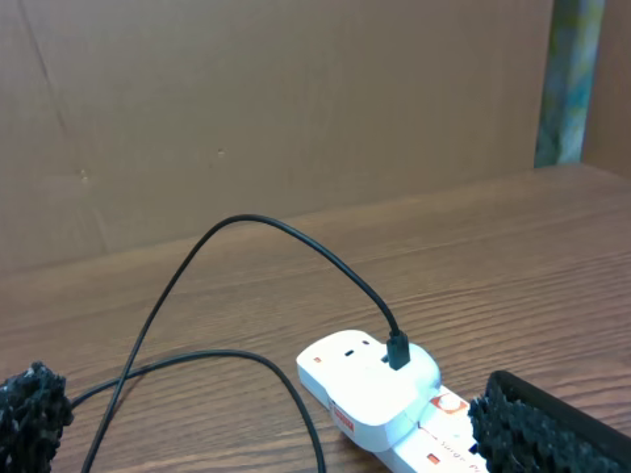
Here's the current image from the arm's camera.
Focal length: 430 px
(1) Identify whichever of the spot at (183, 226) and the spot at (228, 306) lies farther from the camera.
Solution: the spot at (183, 226)
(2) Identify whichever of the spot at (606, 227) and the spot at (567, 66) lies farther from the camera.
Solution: the spot at (567, 66)
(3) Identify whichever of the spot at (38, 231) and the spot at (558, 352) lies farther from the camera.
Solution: the spot at (38, 231)
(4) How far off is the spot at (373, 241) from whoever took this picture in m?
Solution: approximately 0.545 m
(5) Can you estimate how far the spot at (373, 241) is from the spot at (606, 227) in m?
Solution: approximately 0.261 m
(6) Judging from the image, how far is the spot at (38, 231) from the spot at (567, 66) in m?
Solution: approximately 0.801 m
